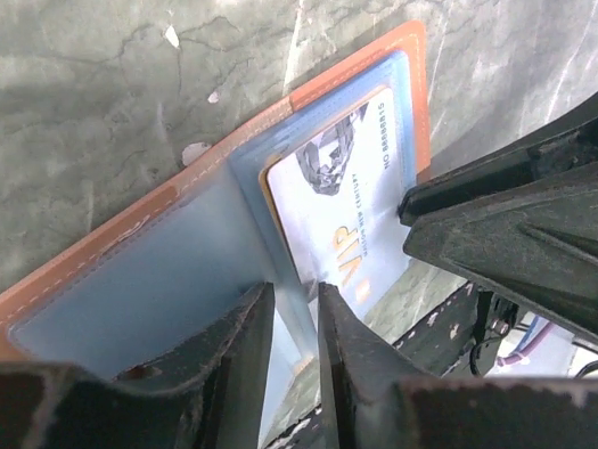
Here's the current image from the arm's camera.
Which one is closer up, the silver-white credit card seen at [341, 192] or the card holder seen at [120, 272]? Return JSON.
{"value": "card holder"}
What's the range from the camera to pixel [385, 323] in millimeters? Return JSON.
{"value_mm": 223}
Answer this for the image: pixel [441, 81] closer to the camera than pixel [177, 166]? Return JSON.
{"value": false}
Determine whether pixel [64, 298] is positioned farther from the camera than pixel [246, 380]. Return JSON.
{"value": true}
Tell me how far into the scene pixel [354, 45] sits, measured from the camera. Use millimeters. Return JSON.
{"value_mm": 145}
Does the gap between the lens and pixel [66, 259] exceed 80mm? Return JSON.
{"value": true}
